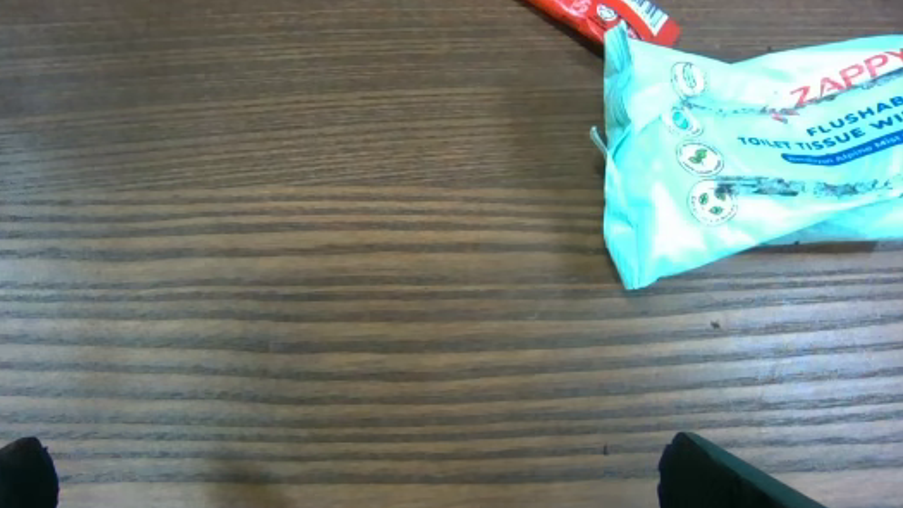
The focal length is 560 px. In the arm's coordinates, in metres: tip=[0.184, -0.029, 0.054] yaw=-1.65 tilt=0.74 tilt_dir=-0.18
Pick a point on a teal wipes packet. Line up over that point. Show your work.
Teal wipes packet: at (761, 150)
Where the gripper would land: (345, 452)
Offset right in the picture ≈ 0.126 m
Offset up in the picture ≈ 0.090 m
Picture right, in the arm's axes = (cos(yaw), sin(yaw)) = (cos(-1.65), sin(-1.65)) = (-0.079, -0.997)
Picture up, in the arm's axes = (-sin(yaw), cos(yaw)) = (0.997, -0.079)
Move = offset right × picture right + offset up × picture up = 0.126 × (-0.079, -0.997) + 0.090 × (0.997, -0.079) = (0.080, -0.133) m
Target = tip + move = (0.184, -0.029) + (0.080, -0.133) = (0.264, -0.162) m
Distance to move = √(0.080² + (-0.133)²) = 0.155 m
Lined up already (within 0.02 m)? 0.155 ≥ 0.02, so no
